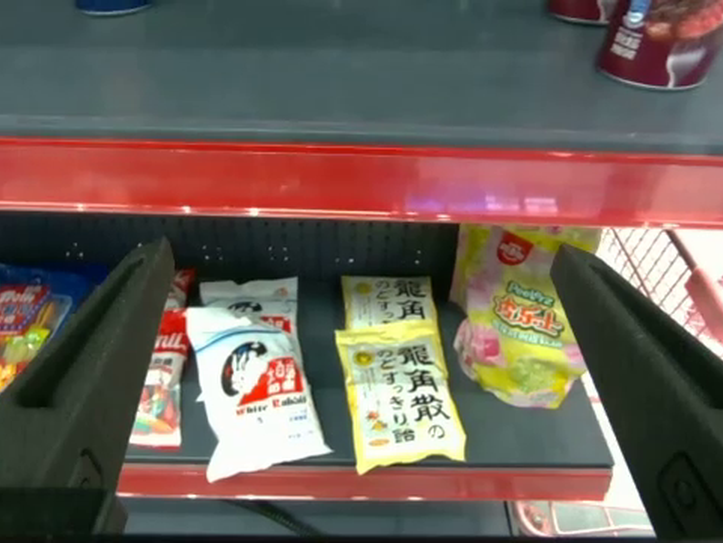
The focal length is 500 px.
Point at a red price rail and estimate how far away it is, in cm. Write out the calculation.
Location: (300, 174)
Endpoints: (328, 218), (330, 145)
Size in pixels = √((330 - 328)² + (218 - 145)²) = 73 px
True size ≈ 3.7 cm
Distance from the camera = focal length × true size / size in pixels = 500 × 3.7 / 73 = 25.3 cm
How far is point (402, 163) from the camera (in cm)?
25.3
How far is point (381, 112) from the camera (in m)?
0.268
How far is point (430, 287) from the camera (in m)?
0.666
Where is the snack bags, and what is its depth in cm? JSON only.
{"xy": [256, 385], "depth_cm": 54.2}
